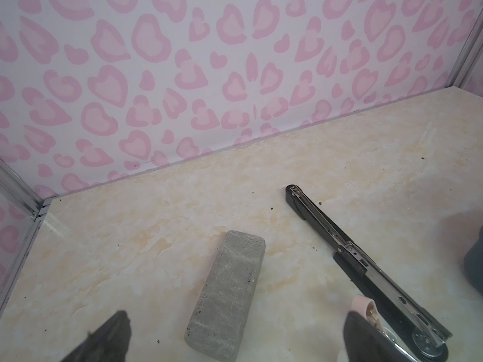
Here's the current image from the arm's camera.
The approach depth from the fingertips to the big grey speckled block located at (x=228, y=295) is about 5.9 inches.
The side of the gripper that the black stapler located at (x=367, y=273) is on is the right.
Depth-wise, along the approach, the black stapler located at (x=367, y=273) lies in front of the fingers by 6.3 inches.
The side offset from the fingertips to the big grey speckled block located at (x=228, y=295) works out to 0.2 inches left.
